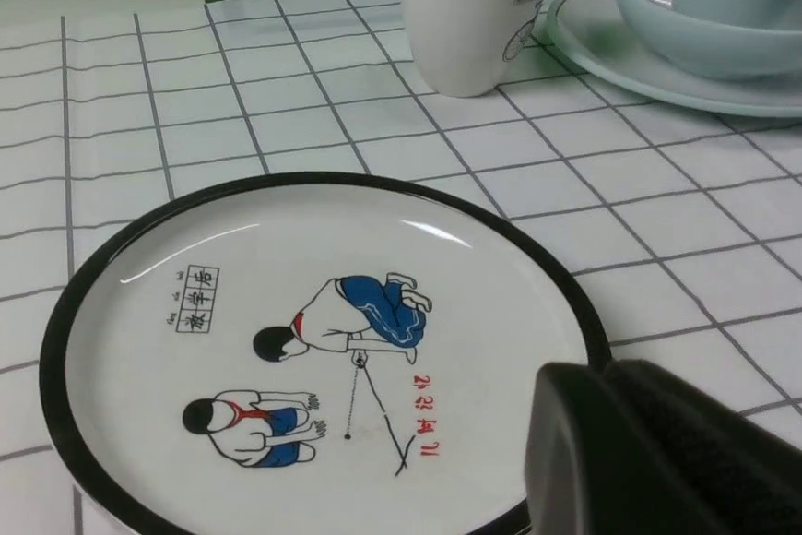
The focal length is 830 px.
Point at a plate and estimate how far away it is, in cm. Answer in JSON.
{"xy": [305, 330], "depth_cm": 32.0}
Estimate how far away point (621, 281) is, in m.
0.346
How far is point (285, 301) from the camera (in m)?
0.333
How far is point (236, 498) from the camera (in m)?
0.261
